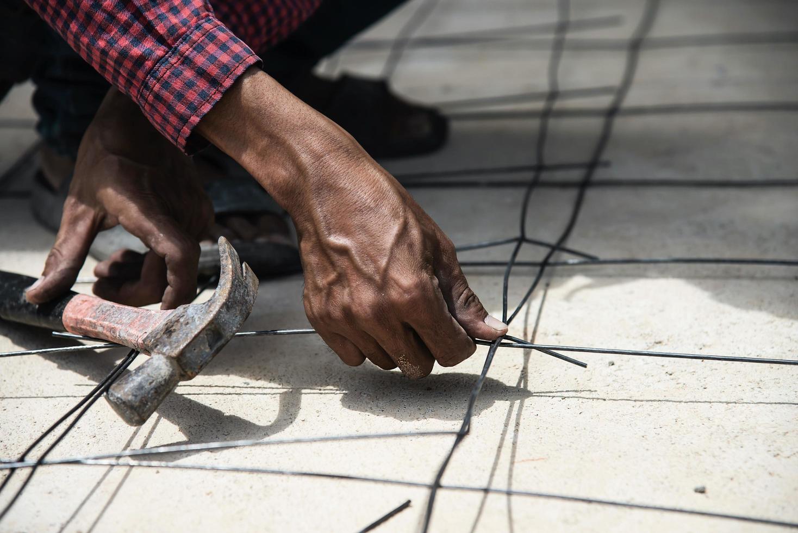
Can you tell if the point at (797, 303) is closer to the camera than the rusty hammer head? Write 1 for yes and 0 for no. 0
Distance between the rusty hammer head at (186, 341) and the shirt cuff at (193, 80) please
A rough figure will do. About 19 centimeters
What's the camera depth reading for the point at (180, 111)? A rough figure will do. About 82 centimeters
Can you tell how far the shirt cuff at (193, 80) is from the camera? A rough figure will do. About 81 centimeters
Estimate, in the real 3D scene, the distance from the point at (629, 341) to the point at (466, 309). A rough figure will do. About 16 centimeters
